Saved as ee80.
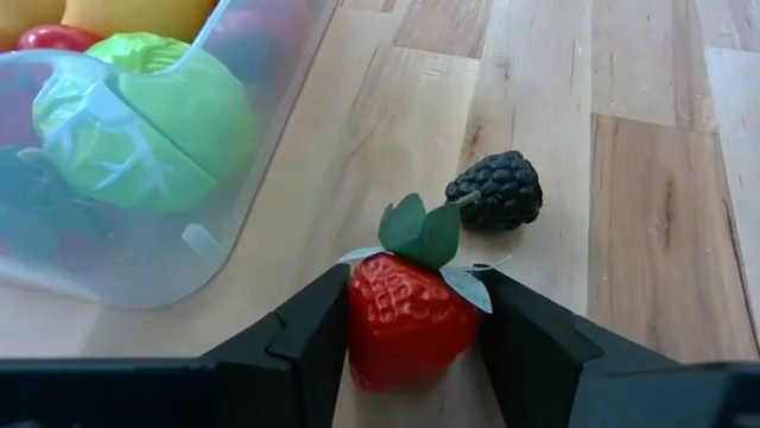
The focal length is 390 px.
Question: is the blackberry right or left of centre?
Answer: right

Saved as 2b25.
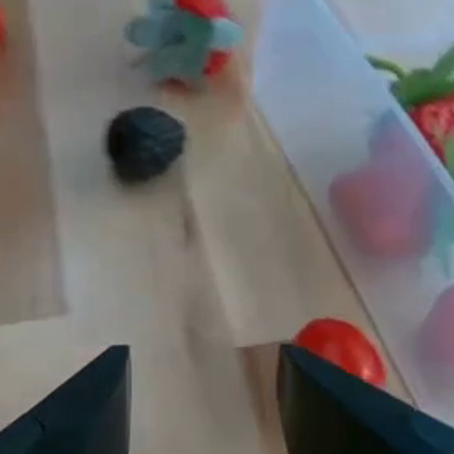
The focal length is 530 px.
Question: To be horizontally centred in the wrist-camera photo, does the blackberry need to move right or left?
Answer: right

